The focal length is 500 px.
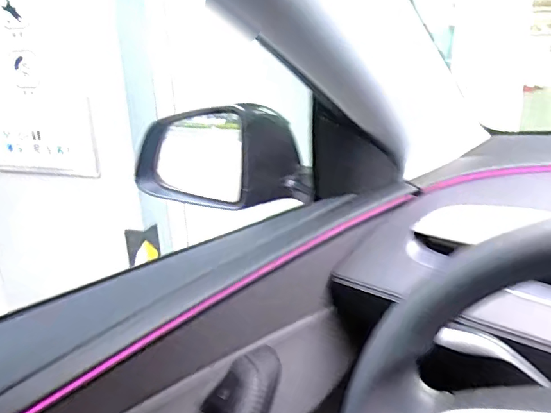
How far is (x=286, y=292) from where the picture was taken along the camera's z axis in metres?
0.54

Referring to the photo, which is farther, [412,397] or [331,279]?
[331,279]

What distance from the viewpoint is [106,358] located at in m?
0.39

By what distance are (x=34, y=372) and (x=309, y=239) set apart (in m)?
0.30

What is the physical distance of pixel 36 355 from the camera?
1.184 ft

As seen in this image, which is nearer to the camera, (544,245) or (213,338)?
(544,245)

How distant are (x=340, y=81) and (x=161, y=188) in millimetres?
369

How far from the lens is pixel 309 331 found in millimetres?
590

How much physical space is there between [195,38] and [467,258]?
1.48m

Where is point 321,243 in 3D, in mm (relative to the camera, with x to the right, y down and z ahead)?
(51, 41, 551)

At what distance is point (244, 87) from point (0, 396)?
148.4 centimetres

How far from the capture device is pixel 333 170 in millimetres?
613

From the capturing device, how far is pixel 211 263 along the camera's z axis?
0.50 meters

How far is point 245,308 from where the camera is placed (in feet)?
1.64

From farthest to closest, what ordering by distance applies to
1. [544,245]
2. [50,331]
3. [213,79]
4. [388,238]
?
[213,79], [388,238], [50,331], [544,245]

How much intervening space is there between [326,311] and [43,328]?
32.5cm

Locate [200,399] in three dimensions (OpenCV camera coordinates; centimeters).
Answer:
(-7.6, 19.5, 49.9)

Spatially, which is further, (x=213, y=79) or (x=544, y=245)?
(x=213, y=79)

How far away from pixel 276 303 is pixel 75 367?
22.4cm

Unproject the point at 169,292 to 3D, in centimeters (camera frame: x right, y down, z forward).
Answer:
(-9.6, 7.7, 44.7)

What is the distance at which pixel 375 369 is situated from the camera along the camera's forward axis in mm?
316

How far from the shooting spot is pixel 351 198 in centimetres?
61.8

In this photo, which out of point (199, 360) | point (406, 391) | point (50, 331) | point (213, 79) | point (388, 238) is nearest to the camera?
point (406, 391)
